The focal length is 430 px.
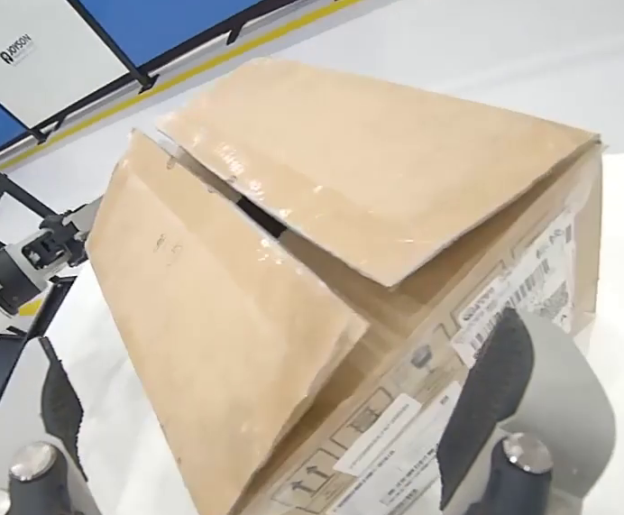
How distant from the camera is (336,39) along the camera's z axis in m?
2.012

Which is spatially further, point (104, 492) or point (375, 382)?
point (104, 492)

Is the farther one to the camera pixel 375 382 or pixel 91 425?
pixel 91 425

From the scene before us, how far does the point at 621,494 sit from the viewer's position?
23.9 cm

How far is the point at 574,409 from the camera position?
79 mm

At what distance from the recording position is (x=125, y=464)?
44.8 centimetres

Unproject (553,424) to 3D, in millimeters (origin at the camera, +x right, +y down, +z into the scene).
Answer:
(44, 31, 78)

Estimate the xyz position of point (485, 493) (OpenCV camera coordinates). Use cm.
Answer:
(2.9, 3.9, 7.0)

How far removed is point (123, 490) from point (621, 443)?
0.442 m

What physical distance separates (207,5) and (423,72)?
1.516 metres

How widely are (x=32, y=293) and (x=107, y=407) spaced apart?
18.4 centimetres

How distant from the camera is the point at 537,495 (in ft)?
0.222

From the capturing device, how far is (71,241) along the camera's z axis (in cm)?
40.6

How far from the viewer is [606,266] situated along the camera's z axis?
0.312 meters

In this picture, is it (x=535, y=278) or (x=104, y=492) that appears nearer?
(x=535, y=278)

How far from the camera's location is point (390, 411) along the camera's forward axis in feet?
0.664

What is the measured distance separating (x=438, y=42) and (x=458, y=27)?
86 millimetres

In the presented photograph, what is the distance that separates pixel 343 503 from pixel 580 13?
160.6 centimetres

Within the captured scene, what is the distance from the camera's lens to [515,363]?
3.45 inches

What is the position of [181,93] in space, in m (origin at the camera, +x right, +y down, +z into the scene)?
(-0.739, -0.904, 2.484)

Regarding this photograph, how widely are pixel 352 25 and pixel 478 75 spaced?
0.830 meters
